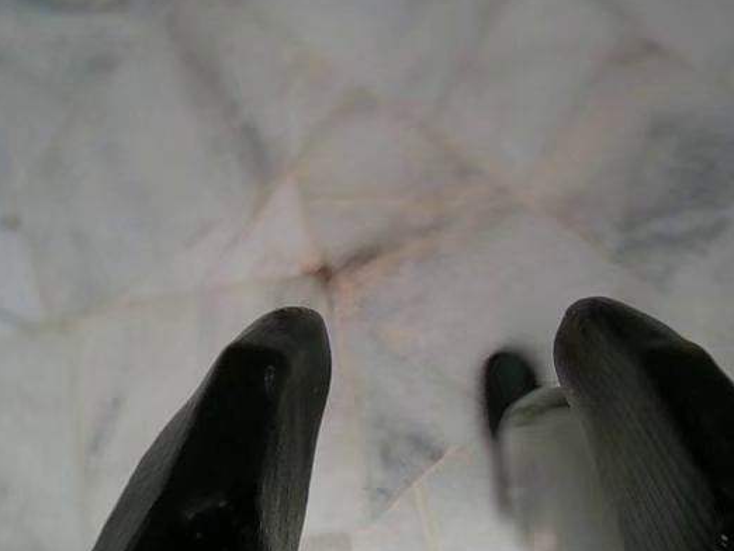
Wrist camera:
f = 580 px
distance camera the point at (203,235)
Give it in mm. -> 785 mm
between the point at (602,322) and the point at (535,242) which is further from camera -> the point at (535,242)
Which object has the greater depth, the point at (722,69) or the point at (617,338)? -> the point at (722,69)
Is the point at (634,65) more distant from the camera than 1000 mm? Write 1 for yes and 0 for no. -> 0
Give the depth of the point at (325,9) relative to the camera. Give it in mm. -> 837 mm
How far is the point at (602,322) from the point at (535,242)? Give it in mm. -> 614 mm
Not the pixel distance, the real one: how far is the point at (722,69) from the point at (325,9)? Give it in mm. -> 572 mm
